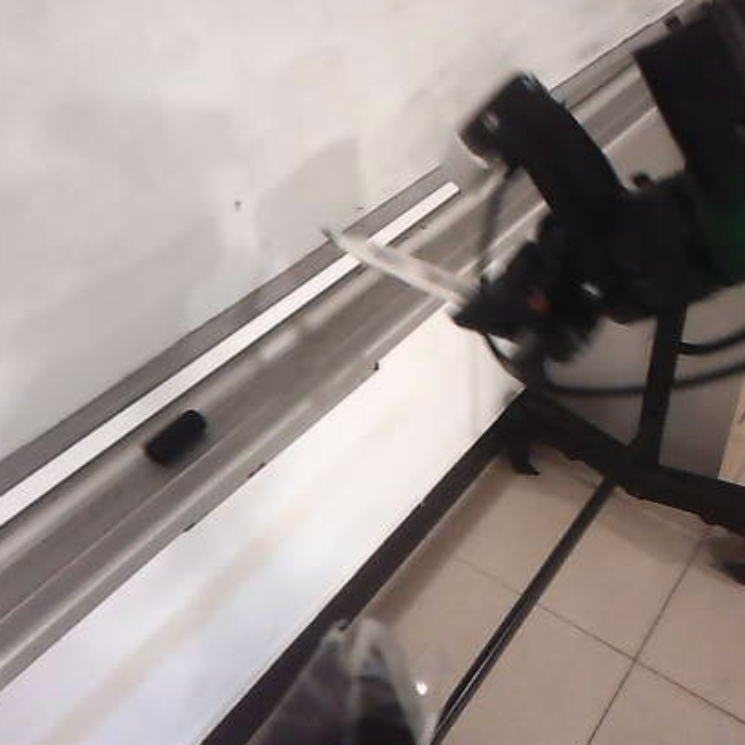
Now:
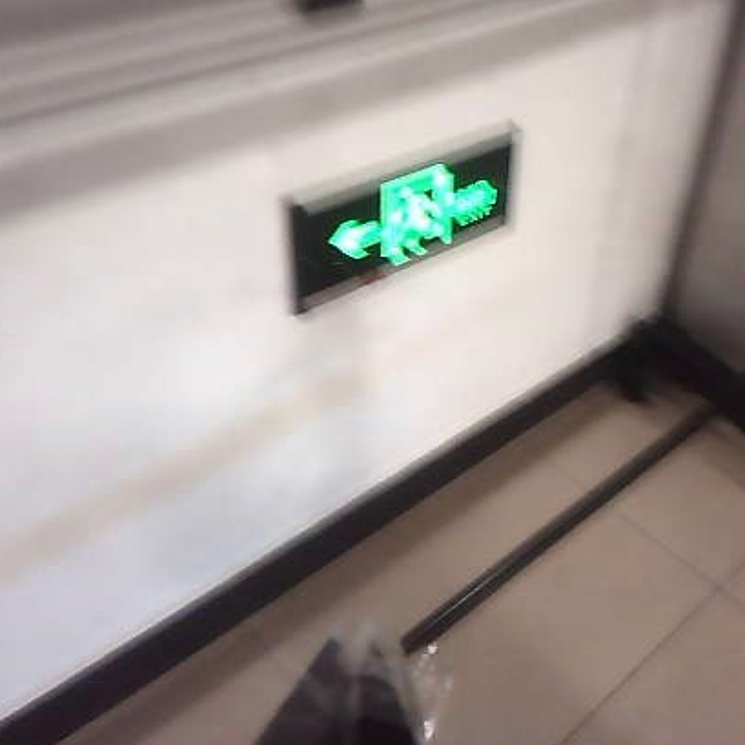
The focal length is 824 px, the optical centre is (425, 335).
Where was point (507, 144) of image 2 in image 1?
hidden
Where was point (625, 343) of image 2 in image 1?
[509, 420]
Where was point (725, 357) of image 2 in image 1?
[603, 422]
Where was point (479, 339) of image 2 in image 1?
[373, 473]
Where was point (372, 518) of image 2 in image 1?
[297, 665]
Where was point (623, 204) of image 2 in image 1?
hidden
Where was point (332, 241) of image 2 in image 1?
hidden
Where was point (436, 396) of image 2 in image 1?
[340, 537]
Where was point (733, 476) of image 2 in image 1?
[628, 536]
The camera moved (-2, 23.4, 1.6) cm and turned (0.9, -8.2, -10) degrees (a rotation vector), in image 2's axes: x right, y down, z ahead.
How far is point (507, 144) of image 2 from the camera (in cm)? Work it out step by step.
In image 1: hidden, so can't triangulate
Depth by eye ~ 110.7 cm
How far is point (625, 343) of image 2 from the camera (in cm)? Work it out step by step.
In image 1: (509, 420)
Lens distortion: small
With the camera's turn undone = (509, 420) rotated by (-0.9, 8.2, 10) degrees = (613, 459)
Parallax in y = 459 - 343 = 116 px
Pixels from centre = 459 - 335 = 124 px
Depth = (focal length * move down - pixels from centre * move ahead) / parallax = (824 * 23.4 - 124 * 1.6) / 116 = (19281.6 - 198.4) / 116 = 19083.2 / 116 = 164.5 cm
